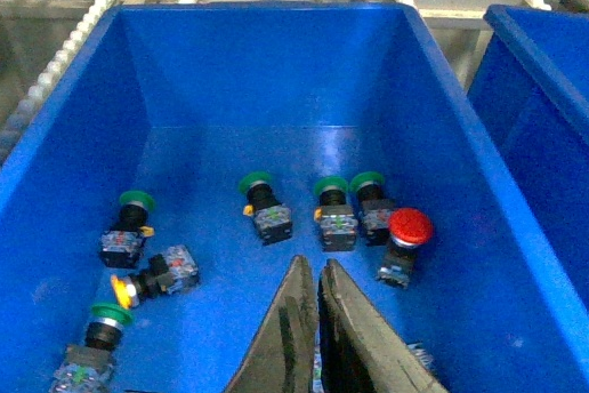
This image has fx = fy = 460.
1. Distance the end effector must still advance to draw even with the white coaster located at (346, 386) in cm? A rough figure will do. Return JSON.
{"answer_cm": null}
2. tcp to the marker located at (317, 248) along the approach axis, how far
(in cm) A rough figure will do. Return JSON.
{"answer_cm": null}
